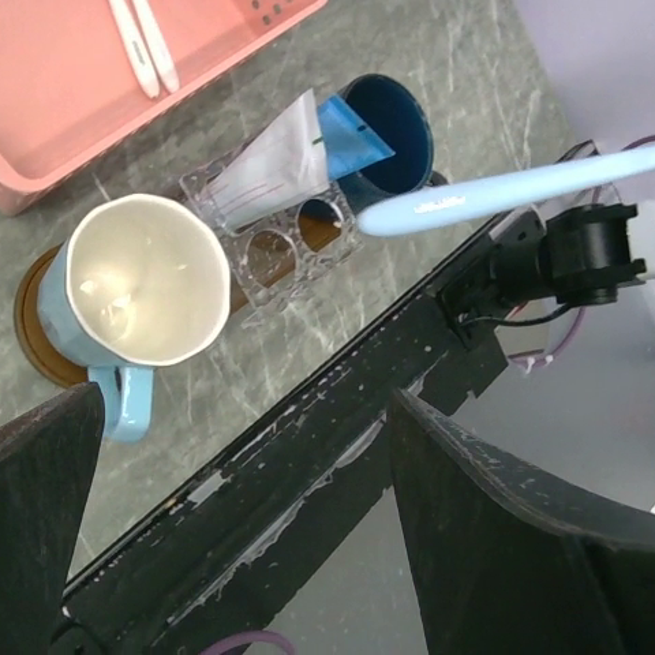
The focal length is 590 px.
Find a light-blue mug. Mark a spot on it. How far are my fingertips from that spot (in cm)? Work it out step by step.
Where the fingertips would meet: pixel (243, 400), depth ≈ 14.9 cm
Light-blue mug: pixel (134, 285), depth ≈ 35.8 cm
Forward = object depth - fingertip depth = 35.8 - 14.9 = 20.9 cm
Right of the fingertips ≈ -7.5 cm
Down from the fingertips ≈ -4.5 cm
Straight-line distance = √(forward² + right² + down²) = √(20.9² + (-7.5)² + (-4.5)²) = 22.7 cm
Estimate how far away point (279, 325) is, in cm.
47.9
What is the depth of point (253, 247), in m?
0.348
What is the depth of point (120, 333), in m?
0.365
